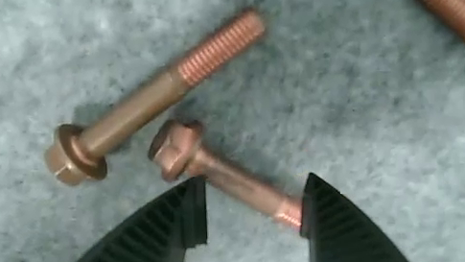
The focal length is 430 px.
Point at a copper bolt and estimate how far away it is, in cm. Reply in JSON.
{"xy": [76, 154], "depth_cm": 12.8}
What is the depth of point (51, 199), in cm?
14.9
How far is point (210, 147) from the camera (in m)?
0.143
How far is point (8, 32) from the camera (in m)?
0.126
